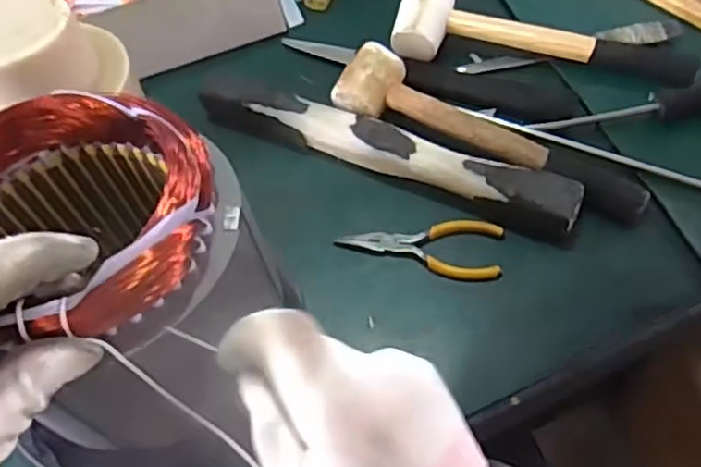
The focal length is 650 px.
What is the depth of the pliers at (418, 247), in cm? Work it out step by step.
Edge pixels: (333, 242), (501, 276)
True span parallel to the image plane ≈ 12.6 cm
Span in pixels = √((501 - 333)² + (276 - 242)²) = 171 px
Distance from the camera = focal length · true span / span in pixels = 650 · 12.6 / 171 = 47.9 cm
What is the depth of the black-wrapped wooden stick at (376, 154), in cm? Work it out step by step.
Edge pixels: (199, 98), (577, 217)
True span parallel to the image plane ≈ 30.9 cm
Span in pixels = √((577 - 199)² + (217 - 98)²) = 396 px
Distance from the camera = focal length · true span / span in pixels = 650 · 30.9 / 396 = 50.7 cm
